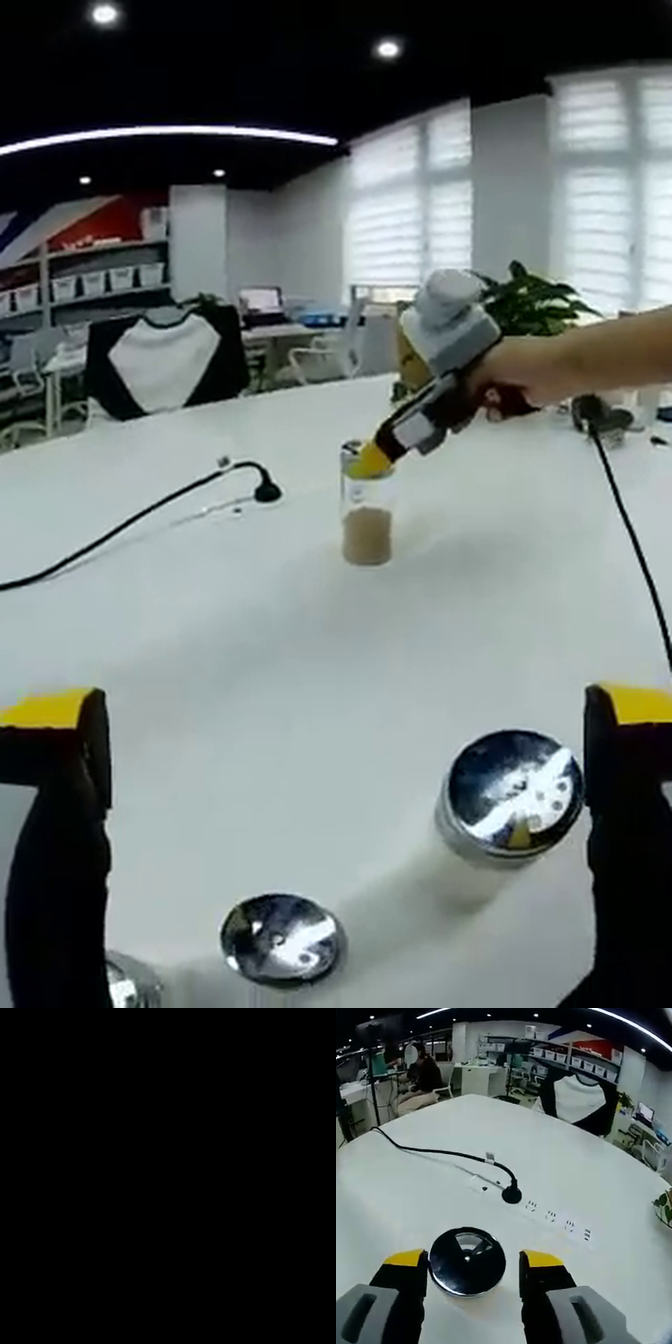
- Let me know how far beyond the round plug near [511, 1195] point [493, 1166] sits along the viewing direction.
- about 0.078 m
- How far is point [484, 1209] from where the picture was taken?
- about 0.285 m
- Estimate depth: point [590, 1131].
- about 0.741 m
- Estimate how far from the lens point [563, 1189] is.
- about 0.363 m
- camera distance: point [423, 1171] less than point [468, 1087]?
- yes
